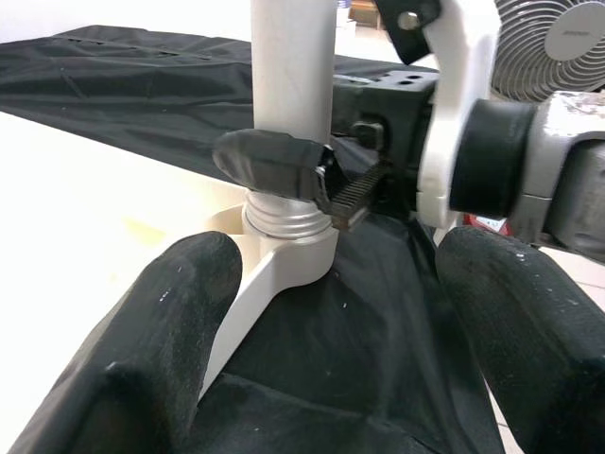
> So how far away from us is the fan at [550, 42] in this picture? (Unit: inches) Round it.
19 inches
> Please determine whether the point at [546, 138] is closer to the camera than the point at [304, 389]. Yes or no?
yes
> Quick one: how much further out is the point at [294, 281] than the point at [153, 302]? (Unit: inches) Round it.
6 inches
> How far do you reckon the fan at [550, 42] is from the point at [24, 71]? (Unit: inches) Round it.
25 inches
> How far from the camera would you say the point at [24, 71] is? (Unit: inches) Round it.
17 inches
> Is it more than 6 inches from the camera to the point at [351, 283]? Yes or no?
yes
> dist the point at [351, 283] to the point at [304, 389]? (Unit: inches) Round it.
3 inches
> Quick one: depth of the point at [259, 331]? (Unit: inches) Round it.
7 inches
